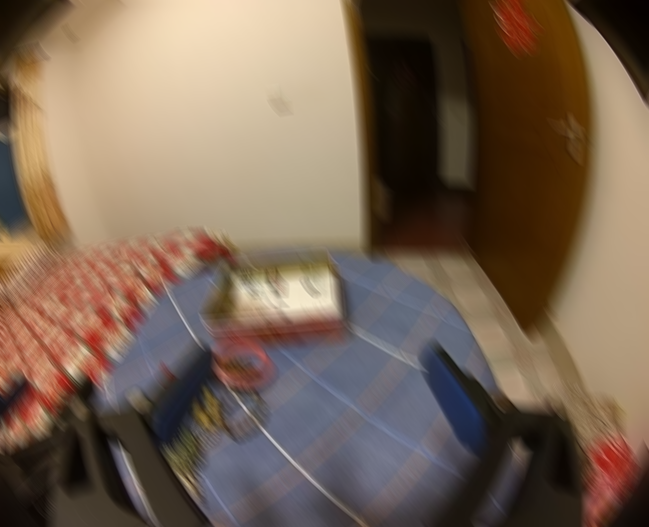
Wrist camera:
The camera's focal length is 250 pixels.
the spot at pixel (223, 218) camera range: 159.4 cm
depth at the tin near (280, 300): 41.9 cm
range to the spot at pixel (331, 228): 156.6 cm
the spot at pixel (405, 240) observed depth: 178.4 cm
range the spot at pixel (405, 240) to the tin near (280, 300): 157.9 cm
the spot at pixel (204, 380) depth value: 9.0 cm
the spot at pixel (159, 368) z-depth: 30.6 cm
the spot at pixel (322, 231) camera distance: 158.5 cm
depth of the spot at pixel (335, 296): 37.0 cm
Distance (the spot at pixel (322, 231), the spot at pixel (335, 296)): 125.8 cm
